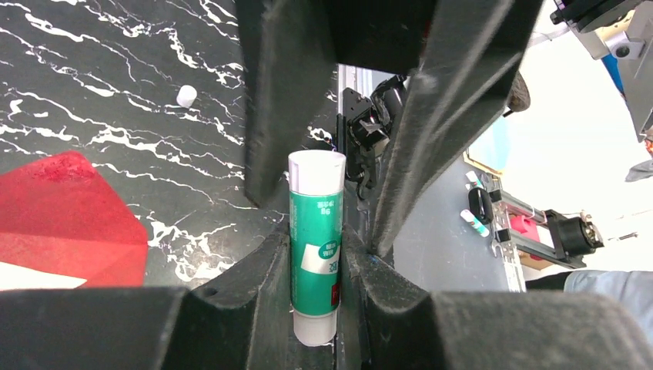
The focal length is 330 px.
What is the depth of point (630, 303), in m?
0.744
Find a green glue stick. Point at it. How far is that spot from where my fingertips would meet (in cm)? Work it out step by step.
Where the fingertips would meet: at (315, 228), depth ≈ 14.9 cm
Green glue stick: at (316, 166), depth ≈ 10.7 cm
Ahead = object depth - fingertip depth = 10.7 - 14.9 = -4.2 cm
Right of the fingertips ≈ 0.1 cm
Down from the fingertips ≈ -2.5 cm
Total distance = √(ahead² + right² + down²) = √((-4.2)² + 0.1² + (-2.5)²) = 4.9 cm
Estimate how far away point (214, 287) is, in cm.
7.8
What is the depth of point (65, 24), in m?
0.379
